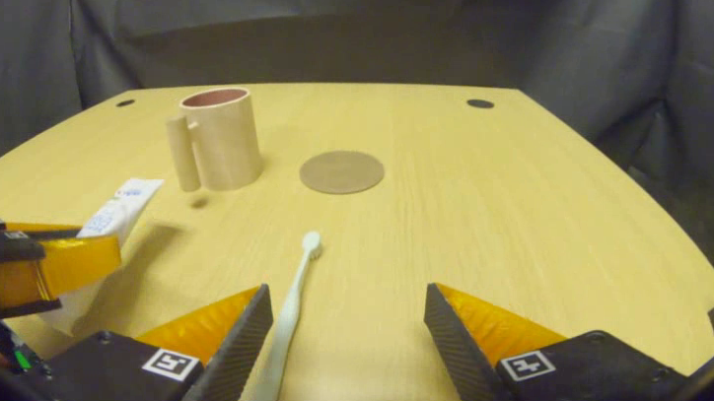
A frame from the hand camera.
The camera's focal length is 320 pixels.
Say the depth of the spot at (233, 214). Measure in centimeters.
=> 29.2 centimeters
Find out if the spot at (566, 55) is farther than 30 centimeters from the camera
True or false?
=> True
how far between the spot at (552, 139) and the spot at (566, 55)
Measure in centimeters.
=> 33.5 centimeters
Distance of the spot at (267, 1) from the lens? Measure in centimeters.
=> 58.4 centimeters
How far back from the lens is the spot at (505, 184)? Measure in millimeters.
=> 319 millimeters
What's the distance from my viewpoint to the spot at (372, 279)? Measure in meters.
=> 0.225 meters
